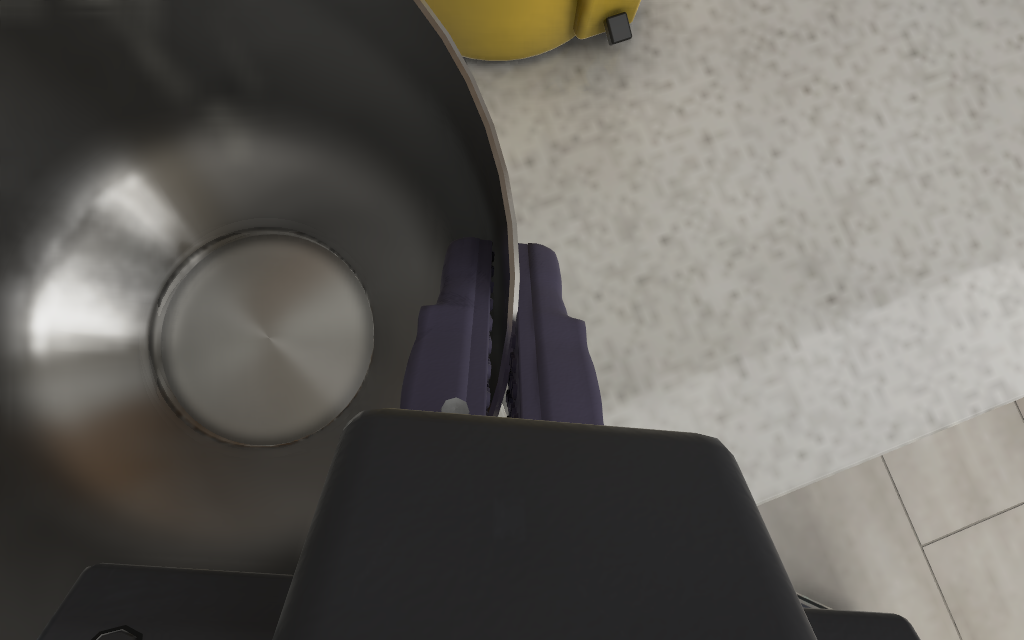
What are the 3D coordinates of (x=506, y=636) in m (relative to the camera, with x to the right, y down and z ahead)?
(0.000, 0.017, 0.035)

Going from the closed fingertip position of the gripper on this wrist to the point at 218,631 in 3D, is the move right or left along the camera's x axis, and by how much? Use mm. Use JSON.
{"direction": "left", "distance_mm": 22}

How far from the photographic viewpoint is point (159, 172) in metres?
0.25

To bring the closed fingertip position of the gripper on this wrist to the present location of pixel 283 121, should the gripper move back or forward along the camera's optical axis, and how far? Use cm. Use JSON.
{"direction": "forward", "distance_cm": 7.9}

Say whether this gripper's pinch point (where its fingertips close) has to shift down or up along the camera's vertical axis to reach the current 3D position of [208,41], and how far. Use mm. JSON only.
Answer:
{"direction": "up", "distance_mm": 79}

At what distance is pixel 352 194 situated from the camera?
0.26 m

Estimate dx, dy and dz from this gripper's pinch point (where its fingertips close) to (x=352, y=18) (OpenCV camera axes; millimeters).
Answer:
(-42, -72, 14)

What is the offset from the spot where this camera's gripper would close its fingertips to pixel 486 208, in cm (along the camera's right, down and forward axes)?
(-0.4, -1.9, 2.0)

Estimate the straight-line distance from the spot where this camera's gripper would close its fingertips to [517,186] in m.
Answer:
0.20

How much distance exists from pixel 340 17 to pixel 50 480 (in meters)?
0.19

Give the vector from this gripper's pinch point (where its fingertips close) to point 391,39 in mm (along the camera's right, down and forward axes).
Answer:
(-30, -63, 7)

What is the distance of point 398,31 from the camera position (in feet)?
0.55

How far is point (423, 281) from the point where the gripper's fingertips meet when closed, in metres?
0.09

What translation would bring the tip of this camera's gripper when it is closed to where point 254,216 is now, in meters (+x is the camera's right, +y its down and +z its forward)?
(-0.104, -0.030, 0.100)

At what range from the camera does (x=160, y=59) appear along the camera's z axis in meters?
0.22

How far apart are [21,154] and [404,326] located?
0.471 ft

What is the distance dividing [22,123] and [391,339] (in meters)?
0.14

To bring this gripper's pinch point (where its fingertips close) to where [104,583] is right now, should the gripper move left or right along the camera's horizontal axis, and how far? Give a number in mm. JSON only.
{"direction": "left", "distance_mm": 34}

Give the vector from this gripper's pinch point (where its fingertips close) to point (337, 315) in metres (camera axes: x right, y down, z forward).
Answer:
(-0.072, 0.011, 0.107)

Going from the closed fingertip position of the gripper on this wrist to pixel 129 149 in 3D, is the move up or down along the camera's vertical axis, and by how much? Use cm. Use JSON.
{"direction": "up", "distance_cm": 5.2}
